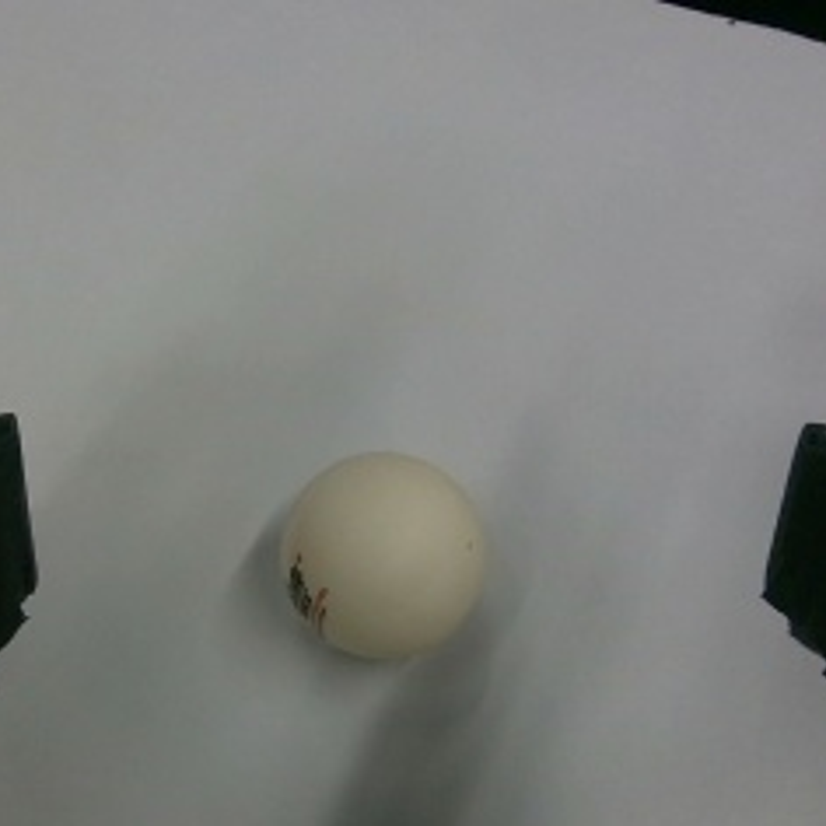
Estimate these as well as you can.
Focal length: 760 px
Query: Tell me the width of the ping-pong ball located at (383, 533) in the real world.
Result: Maybe 3.8 cm.
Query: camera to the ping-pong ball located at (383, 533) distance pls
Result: 13.4 cm.
